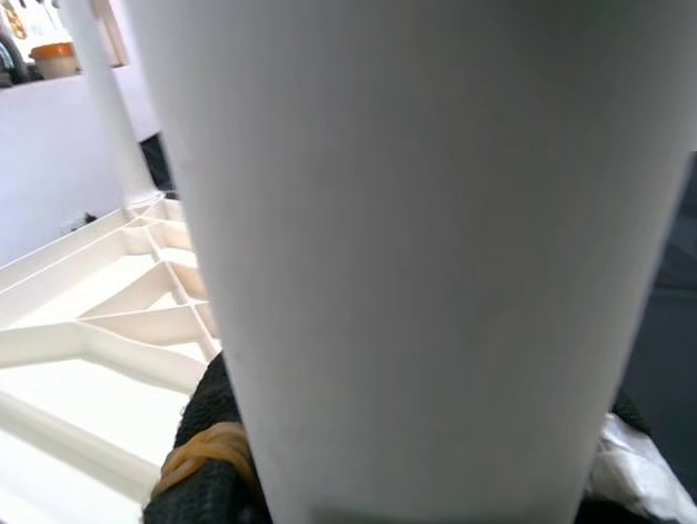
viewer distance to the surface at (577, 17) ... 4 cm
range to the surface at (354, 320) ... 5 cm
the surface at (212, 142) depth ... 5 cm
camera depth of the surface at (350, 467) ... 6 cm
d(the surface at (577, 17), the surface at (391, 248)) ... 3 cm
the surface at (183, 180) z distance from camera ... 6 cm
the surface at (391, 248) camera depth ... 5 cm
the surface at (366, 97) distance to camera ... 4 cm
